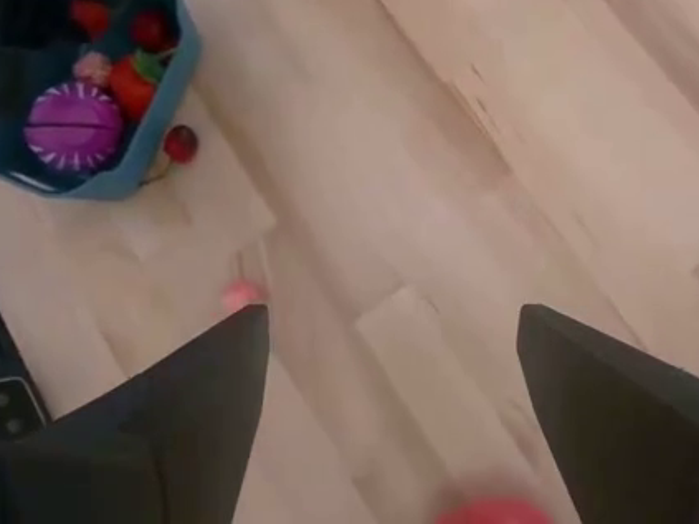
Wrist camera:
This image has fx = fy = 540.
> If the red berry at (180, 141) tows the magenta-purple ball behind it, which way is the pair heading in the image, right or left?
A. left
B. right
B
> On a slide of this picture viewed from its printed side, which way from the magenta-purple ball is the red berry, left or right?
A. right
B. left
A
